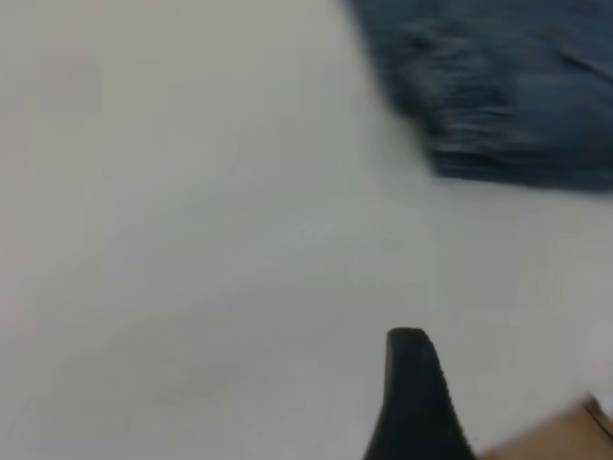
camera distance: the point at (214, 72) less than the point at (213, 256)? No
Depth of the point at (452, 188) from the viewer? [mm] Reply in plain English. It's about 476 mm away.
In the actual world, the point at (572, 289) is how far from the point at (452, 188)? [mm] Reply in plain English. Around 111 mm, point to point.
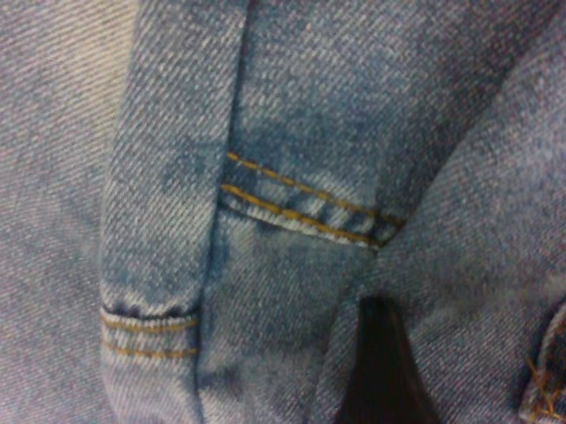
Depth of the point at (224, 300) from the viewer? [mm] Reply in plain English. It's about 117 mm away.
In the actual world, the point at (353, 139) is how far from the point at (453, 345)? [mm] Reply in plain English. Around 48 mm, point to point.
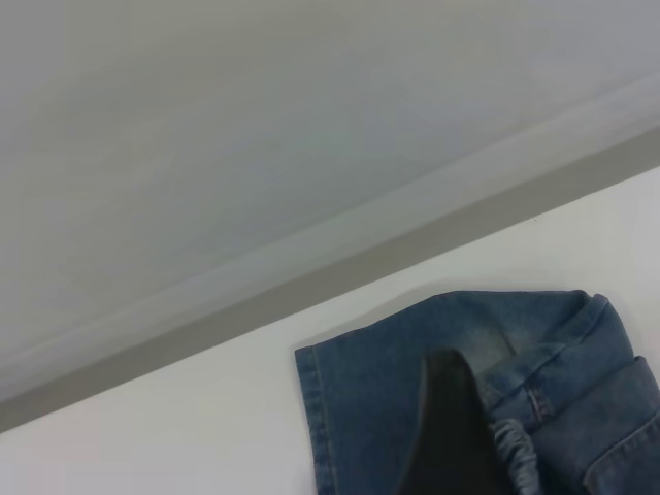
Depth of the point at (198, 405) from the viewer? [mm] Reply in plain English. It's about 544 mm away.
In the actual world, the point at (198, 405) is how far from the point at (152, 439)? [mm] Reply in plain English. Around 47 mm, point to point.
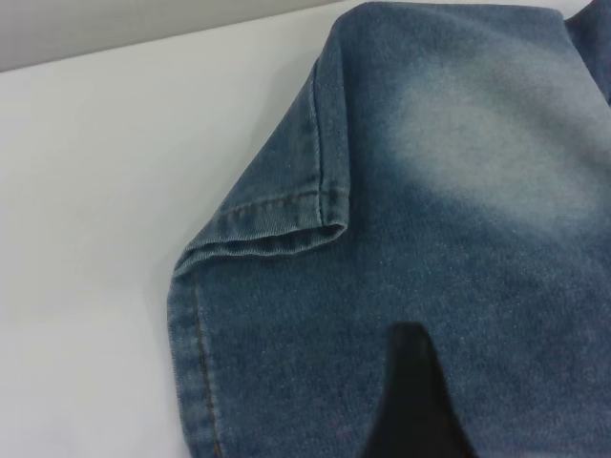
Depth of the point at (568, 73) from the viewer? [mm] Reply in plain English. It's about 281 mm away.
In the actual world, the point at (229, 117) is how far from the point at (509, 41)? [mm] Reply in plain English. Around 147 mm, point to point.
